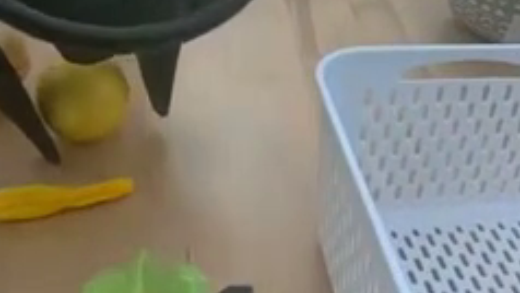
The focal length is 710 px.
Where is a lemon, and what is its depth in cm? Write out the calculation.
Pixel: (84, 90)
Edges: (84, 66), (84, 141)
Size in pixels = 141 − 66 = 75 px
Real size ≈ 3.7 cm
Distance from the camera = focal length × real size / size in pixels = 710 × 3.7 / 75 = 35.0 cm
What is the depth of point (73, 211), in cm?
32.7
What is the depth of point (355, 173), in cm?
23.0
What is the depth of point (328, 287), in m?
0.312
